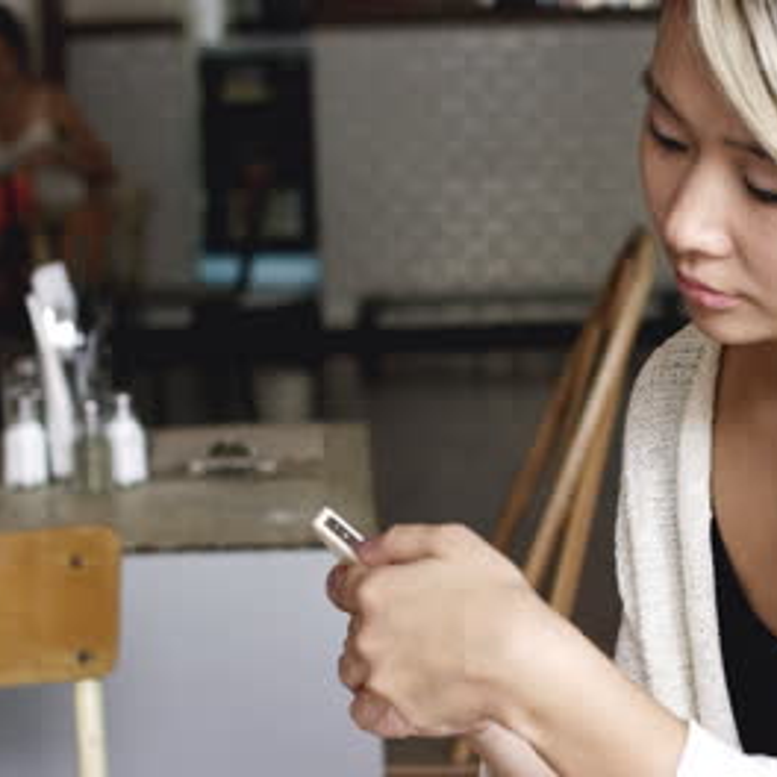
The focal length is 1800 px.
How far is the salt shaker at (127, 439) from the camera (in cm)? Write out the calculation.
Opposite edges: (120, 391), (132, 486)
Real size: about 12.8 cm
Apparent size = sqrt((132 - 120)^2 + (486 - 391)^2) = 96 px
Depth = focal length * real size / apparent size = 1800 * 12.8 / 96 = 240.0 cm
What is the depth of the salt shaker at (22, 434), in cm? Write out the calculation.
Opposite edges: (25, 391), (25, 489)
Real size: about 13.1 cm
Apparent size = 489 - 391 = 98 px
Depth = focal length * real size / apparent size = 1800 * 13.1 / 98 = 240.6 cm
